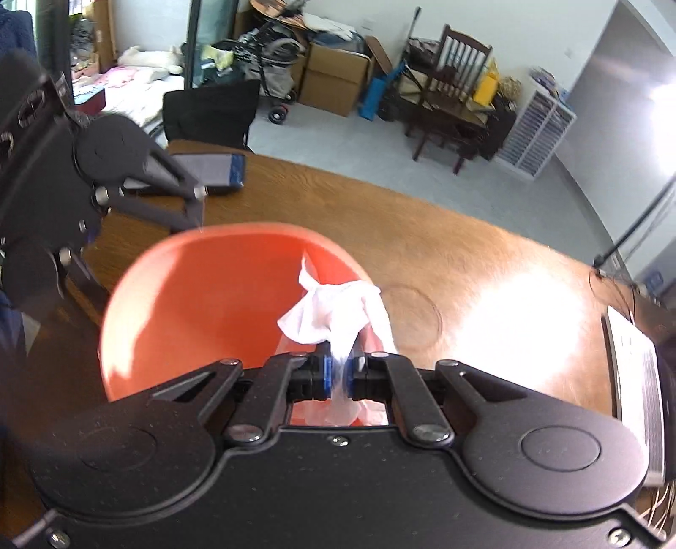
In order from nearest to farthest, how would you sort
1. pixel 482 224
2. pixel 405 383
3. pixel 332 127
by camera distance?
pixel 405 383 → pixel 482 224 → pixel 332 127

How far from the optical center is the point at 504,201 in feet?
6.921

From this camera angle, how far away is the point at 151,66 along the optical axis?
6.503ft

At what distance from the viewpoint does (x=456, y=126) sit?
2071mm

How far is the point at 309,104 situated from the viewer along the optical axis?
2.144 meters

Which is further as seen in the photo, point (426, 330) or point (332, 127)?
point (332, 127)

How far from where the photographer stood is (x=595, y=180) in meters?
2.733

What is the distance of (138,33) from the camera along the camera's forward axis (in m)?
1.893

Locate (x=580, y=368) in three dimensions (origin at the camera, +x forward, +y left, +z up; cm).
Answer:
(30.8, -31.9, -13.4)

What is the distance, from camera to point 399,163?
1.968m

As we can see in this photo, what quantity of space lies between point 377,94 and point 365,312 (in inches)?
94.34

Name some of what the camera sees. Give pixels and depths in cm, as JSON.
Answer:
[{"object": "tissue", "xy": [334, 313], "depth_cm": 12.5}]

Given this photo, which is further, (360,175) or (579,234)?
(579,234)

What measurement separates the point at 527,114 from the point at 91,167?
9.694ft

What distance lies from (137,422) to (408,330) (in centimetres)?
25.6

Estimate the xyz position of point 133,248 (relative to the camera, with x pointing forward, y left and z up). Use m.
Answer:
(0.253, 0.192, 0.018)

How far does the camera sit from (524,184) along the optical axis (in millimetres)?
2470

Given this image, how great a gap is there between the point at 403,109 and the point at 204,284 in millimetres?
2483
